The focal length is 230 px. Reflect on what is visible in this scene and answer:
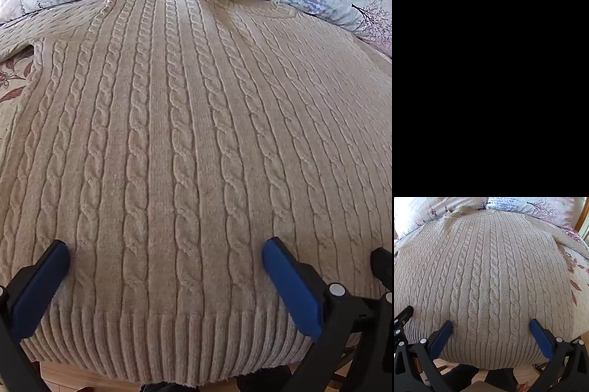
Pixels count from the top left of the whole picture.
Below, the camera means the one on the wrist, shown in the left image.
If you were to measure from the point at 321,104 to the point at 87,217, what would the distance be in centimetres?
18.9

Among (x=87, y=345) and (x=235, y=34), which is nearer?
(x=87, y=345)

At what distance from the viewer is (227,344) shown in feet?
0.31

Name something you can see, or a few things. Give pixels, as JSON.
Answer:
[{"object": "cream cable-knit sweater", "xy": [168, 128]}]

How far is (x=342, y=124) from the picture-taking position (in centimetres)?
15.5

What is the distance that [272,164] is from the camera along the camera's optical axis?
5.21 inches

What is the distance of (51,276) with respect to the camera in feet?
0.26

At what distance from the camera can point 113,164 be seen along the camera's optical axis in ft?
0.40

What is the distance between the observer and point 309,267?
0.09 m

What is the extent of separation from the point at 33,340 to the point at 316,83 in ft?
0.92

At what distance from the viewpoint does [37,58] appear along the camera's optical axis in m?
0.15

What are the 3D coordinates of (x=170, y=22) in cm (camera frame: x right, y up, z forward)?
(-2.2, 18.8, 20.1)

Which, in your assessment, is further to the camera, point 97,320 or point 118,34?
point 118,34

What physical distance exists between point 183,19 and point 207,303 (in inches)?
10.43

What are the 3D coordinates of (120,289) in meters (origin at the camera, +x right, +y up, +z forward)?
(-0.034, -0.044, 0.098)

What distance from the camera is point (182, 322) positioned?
0.313 ft

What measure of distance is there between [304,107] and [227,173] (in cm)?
9.1

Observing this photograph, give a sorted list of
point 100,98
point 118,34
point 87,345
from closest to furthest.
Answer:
point 87,345 → point 100,98 → point 118,34
